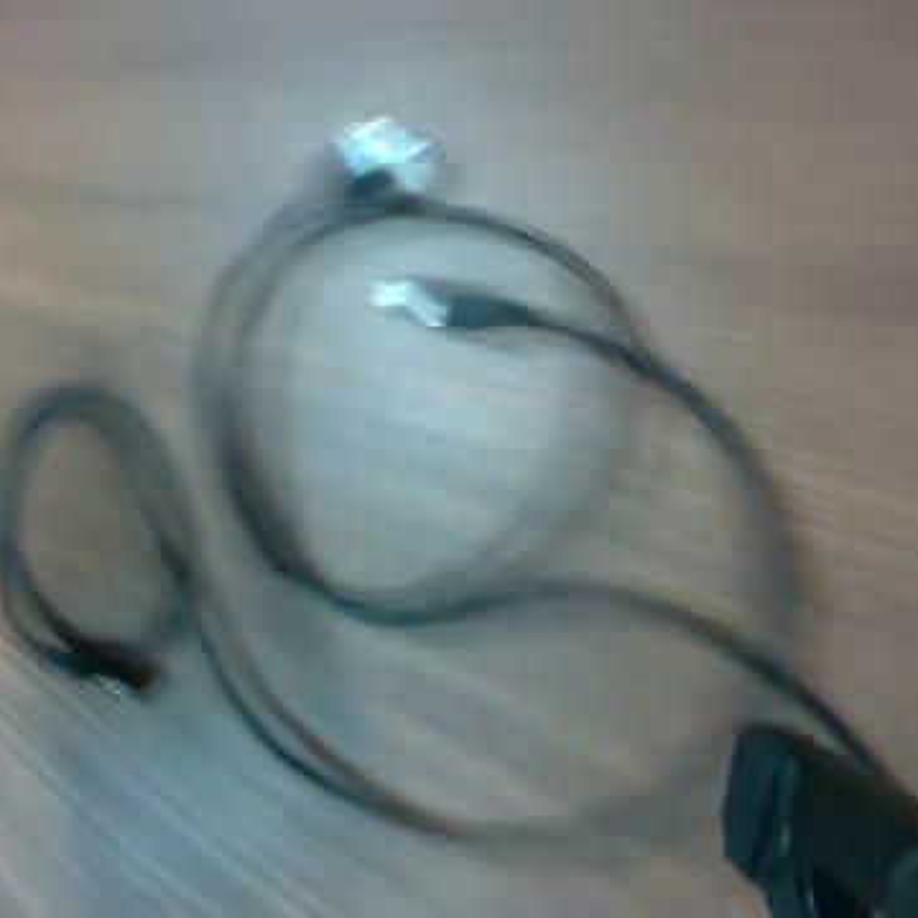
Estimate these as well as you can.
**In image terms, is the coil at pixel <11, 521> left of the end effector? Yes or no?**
Yes.

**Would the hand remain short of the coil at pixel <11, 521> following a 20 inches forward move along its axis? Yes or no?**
No.

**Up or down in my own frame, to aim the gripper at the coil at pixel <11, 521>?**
Down.

